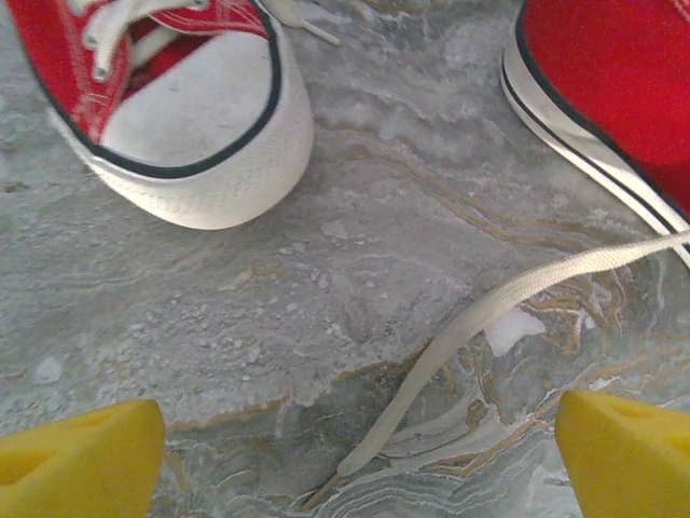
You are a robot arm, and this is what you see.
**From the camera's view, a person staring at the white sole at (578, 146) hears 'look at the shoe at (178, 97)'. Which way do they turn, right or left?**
left

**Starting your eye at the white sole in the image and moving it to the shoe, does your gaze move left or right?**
left

